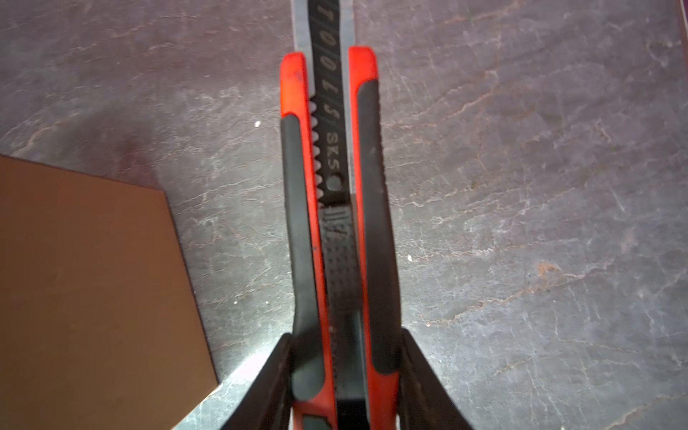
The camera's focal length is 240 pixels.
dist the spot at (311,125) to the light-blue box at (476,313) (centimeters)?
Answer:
No light-blue box in view, so I can't say.
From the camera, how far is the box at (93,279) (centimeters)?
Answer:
19.9cm
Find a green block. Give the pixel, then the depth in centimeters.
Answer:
I don't see the green block anywhere in the frame.
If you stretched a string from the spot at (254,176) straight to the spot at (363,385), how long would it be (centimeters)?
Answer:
26.4cm
